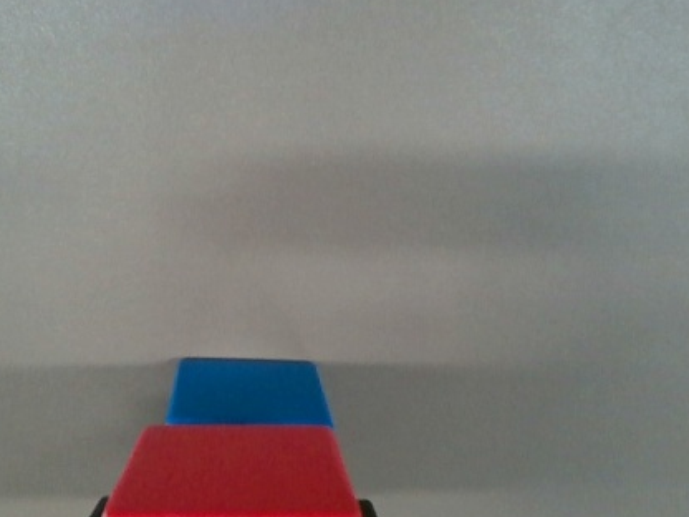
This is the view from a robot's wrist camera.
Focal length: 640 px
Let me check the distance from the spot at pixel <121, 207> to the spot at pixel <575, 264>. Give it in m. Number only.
0.163
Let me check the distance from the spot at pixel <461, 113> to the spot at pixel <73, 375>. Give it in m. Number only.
0.164
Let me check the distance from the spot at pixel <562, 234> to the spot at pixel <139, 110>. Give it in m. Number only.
0.153
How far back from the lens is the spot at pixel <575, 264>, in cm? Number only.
24.2
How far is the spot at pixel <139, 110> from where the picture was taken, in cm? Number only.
20.5
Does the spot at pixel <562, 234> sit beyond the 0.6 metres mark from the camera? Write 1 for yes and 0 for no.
0
